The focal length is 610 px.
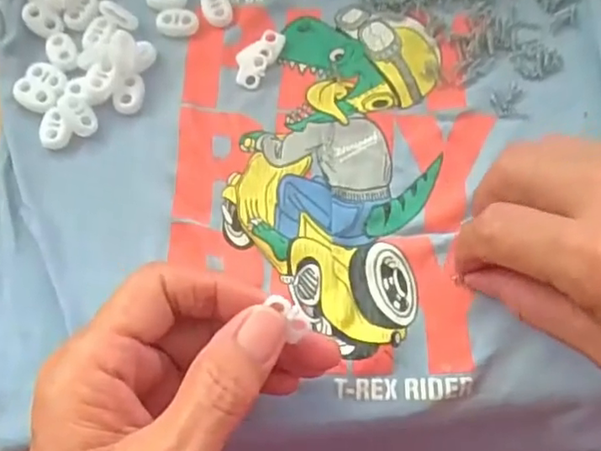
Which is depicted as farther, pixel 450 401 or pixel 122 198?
pixel 122 198

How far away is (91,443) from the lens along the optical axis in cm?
17.2

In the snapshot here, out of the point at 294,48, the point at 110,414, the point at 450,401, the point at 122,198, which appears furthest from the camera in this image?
the point at 294,48

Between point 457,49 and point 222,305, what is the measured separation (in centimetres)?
19.6

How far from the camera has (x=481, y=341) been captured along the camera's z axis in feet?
0.857

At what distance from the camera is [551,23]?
1.077 ft

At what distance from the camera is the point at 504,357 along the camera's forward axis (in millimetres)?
257

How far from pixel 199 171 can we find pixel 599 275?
6.88 inches

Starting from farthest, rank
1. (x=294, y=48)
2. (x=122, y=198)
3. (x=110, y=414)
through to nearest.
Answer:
(x=294, y=48) → (x=122, y=198) → (x=110, y=414)

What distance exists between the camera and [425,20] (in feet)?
1.069

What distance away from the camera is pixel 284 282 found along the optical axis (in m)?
0.271

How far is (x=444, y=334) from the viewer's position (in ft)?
0.863

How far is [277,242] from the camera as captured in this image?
0.276 m

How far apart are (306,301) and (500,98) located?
143 mm

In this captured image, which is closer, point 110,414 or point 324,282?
point 110,414

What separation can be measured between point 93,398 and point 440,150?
0.645 ft

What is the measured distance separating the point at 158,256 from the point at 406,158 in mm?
127

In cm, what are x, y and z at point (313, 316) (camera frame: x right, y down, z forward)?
(0.6, 4.0, 26.6)

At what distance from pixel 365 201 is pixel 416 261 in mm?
36

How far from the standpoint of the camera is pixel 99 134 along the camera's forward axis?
0.296 m

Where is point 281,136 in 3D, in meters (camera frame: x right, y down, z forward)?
(-0.010, -0.044, 0.299)

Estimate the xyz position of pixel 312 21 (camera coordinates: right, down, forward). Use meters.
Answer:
(0.006, -0.109, 0.325)

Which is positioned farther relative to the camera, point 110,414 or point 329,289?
point 329,289
